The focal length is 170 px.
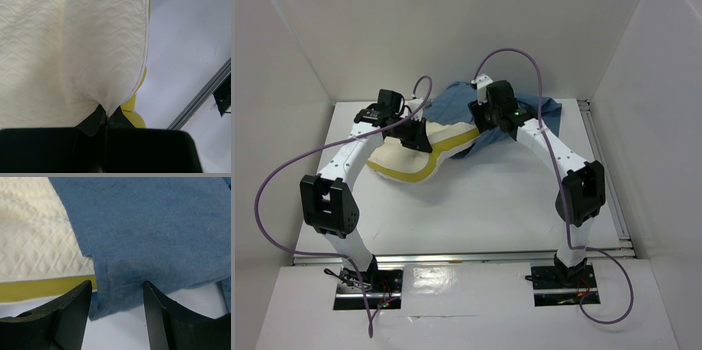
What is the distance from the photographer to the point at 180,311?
79mm

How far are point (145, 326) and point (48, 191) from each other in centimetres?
30.2

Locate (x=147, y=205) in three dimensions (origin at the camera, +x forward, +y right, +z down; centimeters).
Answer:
(20.4, 3.9, -7.1)

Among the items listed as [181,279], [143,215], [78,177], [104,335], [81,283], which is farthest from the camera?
[104,335]

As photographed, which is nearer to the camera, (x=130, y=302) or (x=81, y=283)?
(x=81, y=283)

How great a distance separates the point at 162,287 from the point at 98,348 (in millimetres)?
242

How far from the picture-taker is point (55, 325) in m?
0.074

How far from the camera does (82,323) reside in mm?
119

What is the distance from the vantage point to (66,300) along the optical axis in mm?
97

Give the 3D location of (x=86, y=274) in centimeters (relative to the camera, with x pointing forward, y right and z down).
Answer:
(17.6, -3.0, 1.1)

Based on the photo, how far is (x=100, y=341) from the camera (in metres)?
0.341

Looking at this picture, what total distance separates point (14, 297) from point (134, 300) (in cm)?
12.8

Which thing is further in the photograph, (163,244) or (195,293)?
(195,293)

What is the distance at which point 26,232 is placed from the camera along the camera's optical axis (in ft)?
0.594

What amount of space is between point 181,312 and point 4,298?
180 millimetres

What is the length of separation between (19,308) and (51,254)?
137mm

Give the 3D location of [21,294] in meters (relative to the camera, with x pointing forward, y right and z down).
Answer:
(0.183, -0.099, 0.033)

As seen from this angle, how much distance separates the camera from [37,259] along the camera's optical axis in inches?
6.78

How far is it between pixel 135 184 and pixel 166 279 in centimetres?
13.6

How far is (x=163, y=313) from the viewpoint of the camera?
0.254ft

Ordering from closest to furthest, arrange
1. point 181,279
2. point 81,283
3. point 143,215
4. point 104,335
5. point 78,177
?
point 81,283 → point 181,279 → point 143,215 → point 78,177 → point 104,335

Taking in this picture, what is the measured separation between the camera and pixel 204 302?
1.151 feet

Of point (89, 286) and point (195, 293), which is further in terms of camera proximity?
point (195, 293)
